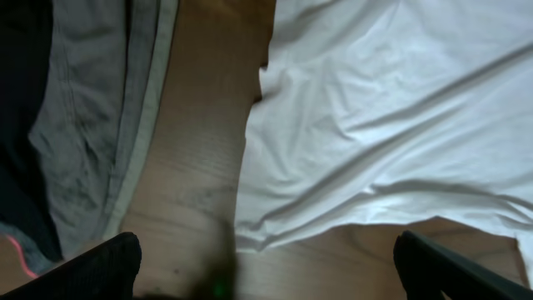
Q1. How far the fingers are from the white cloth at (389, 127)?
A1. 271 millimetres

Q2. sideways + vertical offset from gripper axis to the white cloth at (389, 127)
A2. right by 142 millimetres, then down by 44 millimetres

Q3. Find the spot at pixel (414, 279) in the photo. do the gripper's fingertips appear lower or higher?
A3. higher

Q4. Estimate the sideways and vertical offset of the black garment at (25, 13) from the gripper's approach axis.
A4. left by 215 millimetres, then up by 76 millimetres

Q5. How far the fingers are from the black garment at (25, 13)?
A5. 301 millimetres

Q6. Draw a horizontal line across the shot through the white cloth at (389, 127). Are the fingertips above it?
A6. no

